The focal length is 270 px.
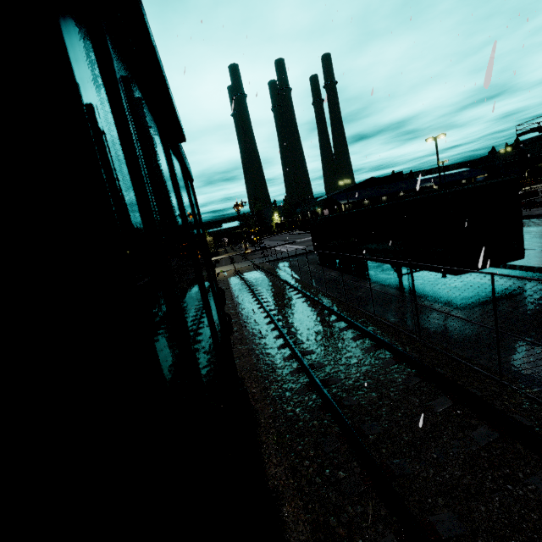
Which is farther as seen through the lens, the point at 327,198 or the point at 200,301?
the point at 327,198

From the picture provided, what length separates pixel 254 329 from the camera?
1020cm

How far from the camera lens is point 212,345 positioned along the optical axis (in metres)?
2.38

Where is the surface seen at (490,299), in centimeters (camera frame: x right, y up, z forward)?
(763, -98, 941)

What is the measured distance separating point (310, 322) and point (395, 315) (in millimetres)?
3059

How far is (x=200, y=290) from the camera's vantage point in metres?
2.46

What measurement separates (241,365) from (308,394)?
2.56 metres

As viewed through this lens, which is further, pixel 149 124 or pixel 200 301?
pixel 200 301

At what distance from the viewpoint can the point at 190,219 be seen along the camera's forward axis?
10.3ft

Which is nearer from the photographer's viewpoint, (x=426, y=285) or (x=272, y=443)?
(x=272, y=443)

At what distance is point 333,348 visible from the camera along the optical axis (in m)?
7.38

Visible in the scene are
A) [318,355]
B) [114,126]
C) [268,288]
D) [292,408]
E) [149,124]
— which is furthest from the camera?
[268,288]

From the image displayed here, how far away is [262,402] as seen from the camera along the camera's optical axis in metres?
5.87

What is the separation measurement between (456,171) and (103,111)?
327ft

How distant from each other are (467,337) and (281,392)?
5.02 m

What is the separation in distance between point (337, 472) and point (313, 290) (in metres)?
10.4

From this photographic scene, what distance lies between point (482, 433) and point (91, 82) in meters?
5.60

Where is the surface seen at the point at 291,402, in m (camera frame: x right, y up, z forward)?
(0.43, -2.73, 5.61)

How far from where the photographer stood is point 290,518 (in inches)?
135

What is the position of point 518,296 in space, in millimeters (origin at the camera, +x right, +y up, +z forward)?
(8355, -871, 9141)

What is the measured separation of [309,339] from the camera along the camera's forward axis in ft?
27.1

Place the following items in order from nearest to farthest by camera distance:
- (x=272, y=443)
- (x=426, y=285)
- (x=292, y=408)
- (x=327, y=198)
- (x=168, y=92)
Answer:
1. (x=168, y=92)
2. (x=272, y=443)
3. (x=292, y=408)
4. (x=426, y=285)
5. (x=327, y=198)

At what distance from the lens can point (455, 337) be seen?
696 centimetres
